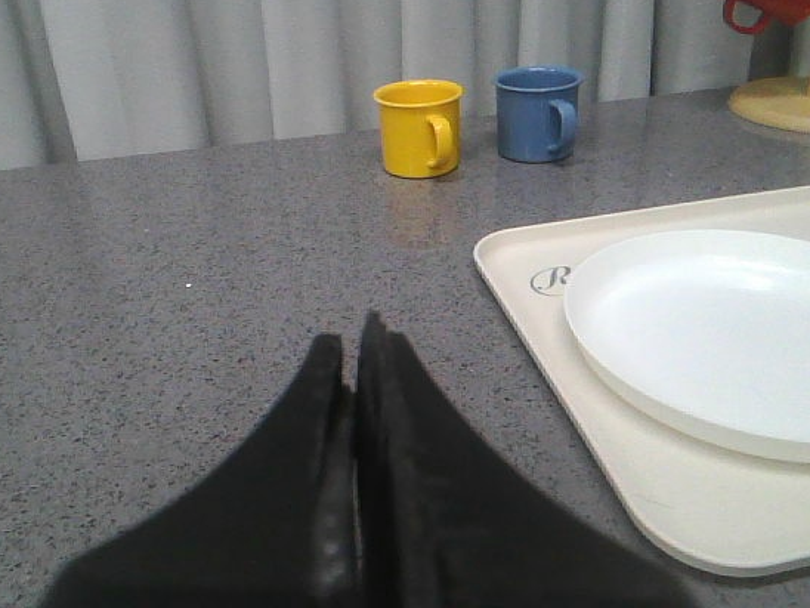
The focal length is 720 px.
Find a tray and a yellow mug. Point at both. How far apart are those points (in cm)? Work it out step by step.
Tray: pixel (732, 512), depth ≈ 28.7 cm
Yellow mug: pixel (419, 111), depth ≈ 59.5 cm
Gap in the image plane ≈ 22.7 cm
Depth gap = 59.5 − 28.7 = 30.8 cm
Straight-line distance = √(gap in the image plane² + depth gap²) = √(22.7² + 30.8²) = 38.3 cm
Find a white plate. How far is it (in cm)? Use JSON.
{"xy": [705, 326], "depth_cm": 39.8}
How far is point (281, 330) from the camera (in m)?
0.427
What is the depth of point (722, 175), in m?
0.586
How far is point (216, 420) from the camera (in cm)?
35.9
